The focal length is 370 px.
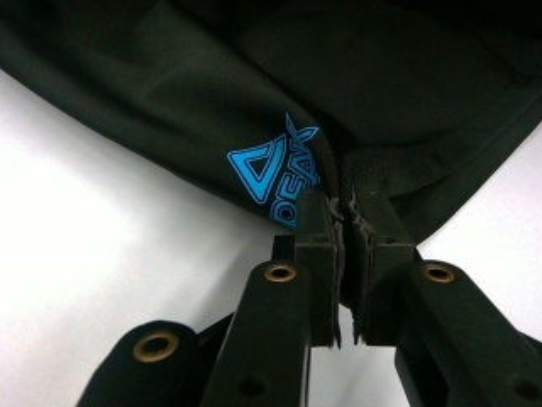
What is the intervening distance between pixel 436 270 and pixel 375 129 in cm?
8.8

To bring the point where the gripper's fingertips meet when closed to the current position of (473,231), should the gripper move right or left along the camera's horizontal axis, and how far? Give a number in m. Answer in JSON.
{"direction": "right", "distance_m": 0.059}

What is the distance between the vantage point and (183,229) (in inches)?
5.46

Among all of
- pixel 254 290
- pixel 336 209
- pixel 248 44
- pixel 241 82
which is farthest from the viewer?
pixel 248 44

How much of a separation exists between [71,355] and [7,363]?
0.019m

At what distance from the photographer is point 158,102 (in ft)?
0.454

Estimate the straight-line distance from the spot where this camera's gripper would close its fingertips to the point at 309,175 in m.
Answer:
0.019

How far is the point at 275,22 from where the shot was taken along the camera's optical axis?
0.174m

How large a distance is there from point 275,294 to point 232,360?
1.7 cm

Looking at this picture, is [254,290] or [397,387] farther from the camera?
[397,387]

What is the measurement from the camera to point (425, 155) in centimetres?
14.5

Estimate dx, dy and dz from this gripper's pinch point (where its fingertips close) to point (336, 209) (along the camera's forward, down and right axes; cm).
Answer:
(-0.9, -0.6, -0.1)

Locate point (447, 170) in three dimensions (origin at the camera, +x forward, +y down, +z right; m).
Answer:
(0.144, -0.013, 0.072)

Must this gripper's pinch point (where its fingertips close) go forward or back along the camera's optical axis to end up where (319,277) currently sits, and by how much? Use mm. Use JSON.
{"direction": "back", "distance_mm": 33}

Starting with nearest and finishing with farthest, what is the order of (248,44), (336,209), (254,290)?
(254,290)
(336,209)
(248,44)

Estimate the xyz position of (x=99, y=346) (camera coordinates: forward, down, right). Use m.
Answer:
(0.123, 0.046, -0.055)

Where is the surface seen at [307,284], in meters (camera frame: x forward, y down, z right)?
(0.070, 0.015, 0.007)

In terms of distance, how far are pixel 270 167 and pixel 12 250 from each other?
0.316ft

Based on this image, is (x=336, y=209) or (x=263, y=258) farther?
(x=263, y=258)

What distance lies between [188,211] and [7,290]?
0.211ft

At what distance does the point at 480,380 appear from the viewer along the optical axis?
4.6cm

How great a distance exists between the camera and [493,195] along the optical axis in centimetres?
14.3

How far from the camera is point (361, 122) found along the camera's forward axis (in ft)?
0.487

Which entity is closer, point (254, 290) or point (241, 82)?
point (254, 290)

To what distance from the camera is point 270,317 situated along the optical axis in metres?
0.062

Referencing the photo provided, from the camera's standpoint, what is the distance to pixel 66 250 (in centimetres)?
13.6

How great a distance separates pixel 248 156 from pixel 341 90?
63mm
